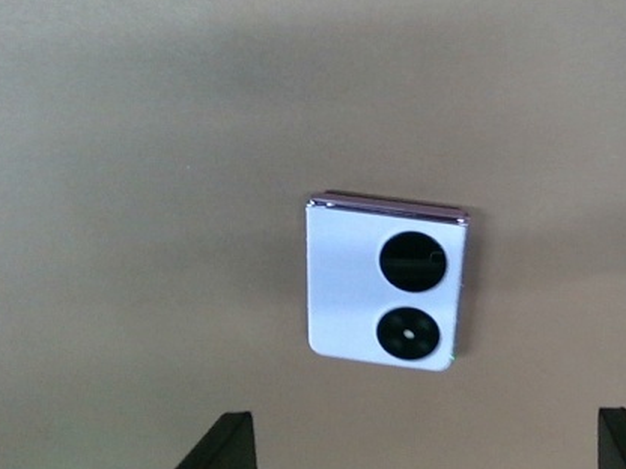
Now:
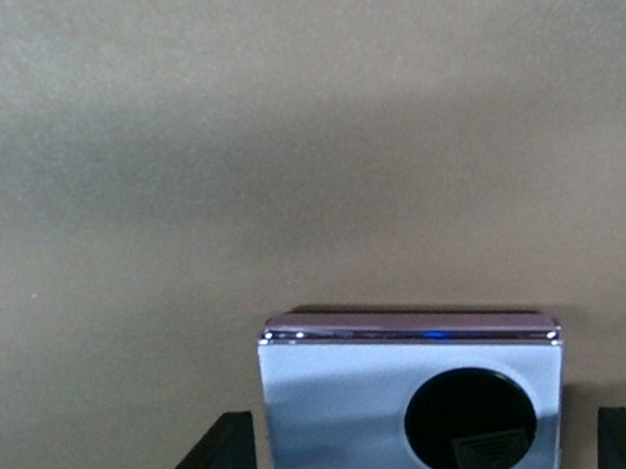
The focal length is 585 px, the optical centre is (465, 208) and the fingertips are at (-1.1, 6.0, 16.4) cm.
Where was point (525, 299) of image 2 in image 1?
[454, 201]
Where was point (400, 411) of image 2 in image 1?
[377, 252]
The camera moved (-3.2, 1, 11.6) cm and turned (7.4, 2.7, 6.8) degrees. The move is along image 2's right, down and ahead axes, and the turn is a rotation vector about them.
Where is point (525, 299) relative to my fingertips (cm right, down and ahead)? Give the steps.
Match in image 1: (454, 201)
Lens distortion: small
With the camera's turn undone = (454, 201) rotated by (-7.4, -2.7, -6.8) degrees = (430, 280)
Parallax in x = 430 - 525 = -95 px
Pixels from centre = 430 - 465 = -35 px
Depth = (focal length * move right - pixels from centre * move ahead) / parallax = (585 * (-3.2) - (-35) * 11.6) / (-95) = (-1872 - (-406)) / (-95) = -1466 / (-95) = 15.4 cm
Right of the camera = (x - centre x) * depth / focal length = (525 - 465) * 15.4 / 585 = 1.6 cm
Down from the camera = (y - centre y) * depth / focal length = (299 - 208) * 15.4 / 585 = 2.4 cm
From the fingertips = (right, down, depth) - fingertips = (1.6, 2.4, 15.4) - (-1.1, 6.0, 16.4) = (2.7, -3.6, -1.0) cm
Between the fingers? no
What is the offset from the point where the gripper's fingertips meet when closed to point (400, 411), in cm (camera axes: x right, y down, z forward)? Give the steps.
Match in image 1: (377, 252)
Lens distortion: small
With the camera's turn undone = (377, 252) rotated by (-7.4, -2.7, -6.8) degrees = (357, 342)
Parallax in y = 342 - 411 = -69 px
Pixels from centre = 342 - 208 = 134 px
Depth = (focal length * move down - pixels from centre * move ahead) / parallax = (585 * 1 - 134 * 11.6) / (-69) = (585 - 1554.4) / (-69) = -969.4 / (-69) = 14.0 cm
Right of the camera = (x - centre x) * depth / focal length = (400 - 465) * 14.0 / 585 = -1.6 cm
Down from the camera = (y - centre y) * depth / focal length = (411 - 208) * 14.0 / 585 = 4.9 cm
From the fingertips = (right, down, depth) - fingertips = (-1.6, 4.9, 14.0) - (-1.1, 6.0, 16.4) = (-0.5, -1.1, -2.4) cm
Between the fingers? maybe
